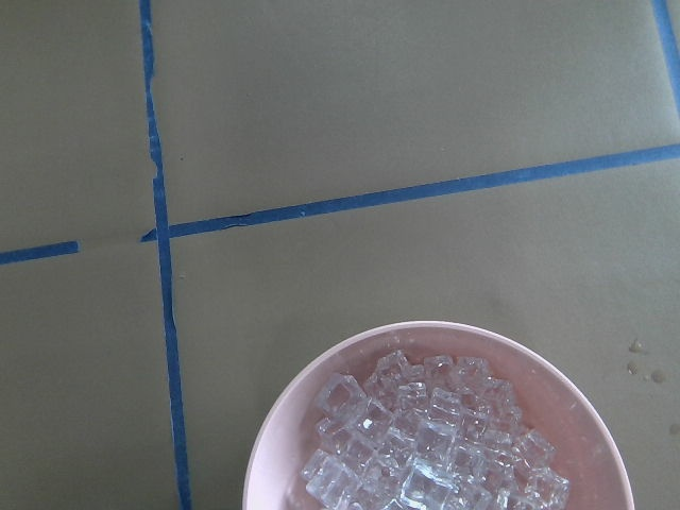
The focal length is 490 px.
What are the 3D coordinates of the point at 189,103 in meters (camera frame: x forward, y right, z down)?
(0.406, -0.125, -0.124)

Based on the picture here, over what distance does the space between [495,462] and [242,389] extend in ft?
0.61

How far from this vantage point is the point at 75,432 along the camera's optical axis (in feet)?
1.26

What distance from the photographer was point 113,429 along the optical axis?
0.38 metres

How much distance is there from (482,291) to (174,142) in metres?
0.27

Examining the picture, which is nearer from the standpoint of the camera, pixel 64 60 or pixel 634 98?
pixel 634 98

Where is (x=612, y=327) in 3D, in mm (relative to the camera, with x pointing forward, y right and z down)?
(351, 194, 53)

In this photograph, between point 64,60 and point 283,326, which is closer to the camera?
point 283,326

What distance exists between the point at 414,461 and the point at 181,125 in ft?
1.02

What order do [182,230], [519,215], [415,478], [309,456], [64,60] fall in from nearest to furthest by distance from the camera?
[415,478] < [309,456] < [519,215] < [182,230] < [64,60]

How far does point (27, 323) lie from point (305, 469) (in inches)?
10.15

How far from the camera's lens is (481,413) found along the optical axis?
12.45 inches

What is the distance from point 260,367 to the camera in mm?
374

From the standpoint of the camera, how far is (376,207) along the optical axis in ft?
1.25

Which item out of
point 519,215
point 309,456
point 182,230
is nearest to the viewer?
point 309,456

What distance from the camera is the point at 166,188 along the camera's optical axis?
0.40 meters

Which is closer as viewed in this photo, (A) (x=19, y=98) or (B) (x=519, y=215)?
(B) (x=519, y=215)

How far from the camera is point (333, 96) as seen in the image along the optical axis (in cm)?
39.3

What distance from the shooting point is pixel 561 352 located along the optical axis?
353mm

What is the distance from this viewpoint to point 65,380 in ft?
1.28

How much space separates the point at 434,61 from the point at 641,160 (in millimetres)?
172

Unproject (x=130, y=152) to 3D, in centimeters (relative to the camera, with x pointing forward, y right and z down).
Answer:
(40.6, -17.5, -8.4)

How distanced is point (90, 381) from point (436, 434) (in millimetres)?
269
